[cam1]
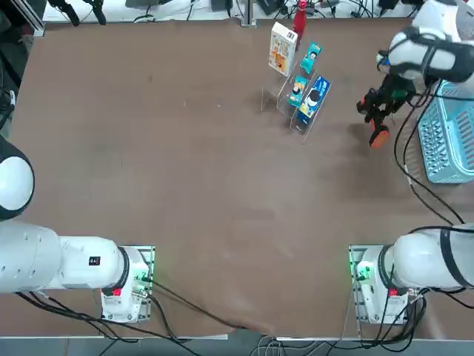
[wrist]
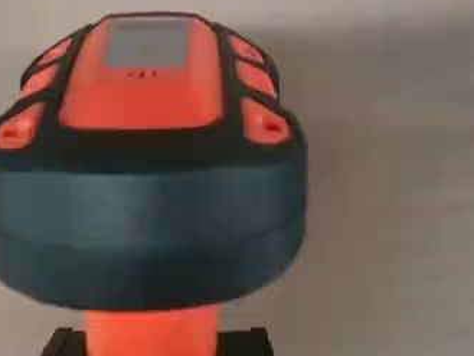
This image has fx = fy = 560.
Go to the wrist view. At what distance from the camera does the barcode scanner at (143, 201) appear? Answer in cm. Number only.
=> 7.9
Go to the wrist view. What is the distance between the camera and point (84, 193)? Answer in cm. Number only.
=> 7.8
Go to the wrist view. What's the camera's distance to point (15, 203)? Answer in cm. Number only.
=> 8.1
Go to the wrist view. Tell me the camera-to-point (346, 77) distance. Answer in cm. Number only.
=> 27.5
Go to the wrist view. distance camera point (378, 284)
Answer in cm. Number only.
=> 32.1
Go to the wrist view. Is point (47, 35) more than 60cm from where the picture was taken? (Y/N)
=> N
